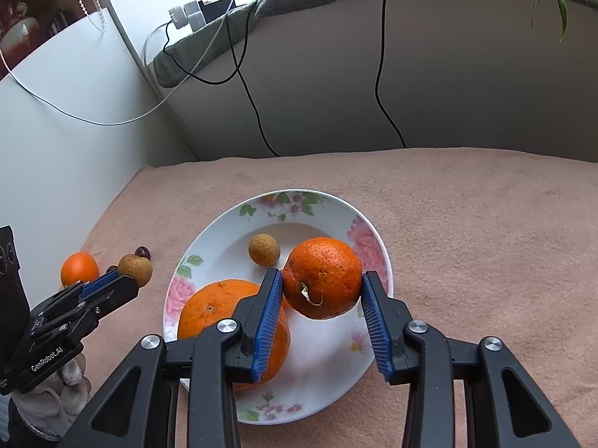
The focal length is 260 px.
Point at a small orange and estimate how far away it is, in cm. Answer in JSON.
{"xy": [322, 269], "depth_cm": 11.1}
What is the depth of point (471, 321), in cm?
13.5
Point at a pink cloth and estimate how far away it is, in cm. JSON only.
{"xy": [535, 252], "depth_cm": 14.4}
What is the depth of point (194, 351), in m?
0.062
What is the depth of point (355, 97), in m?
0.358
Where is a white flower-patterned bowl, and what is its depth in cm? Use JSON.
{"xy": [329, 353], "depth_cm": 14.2}
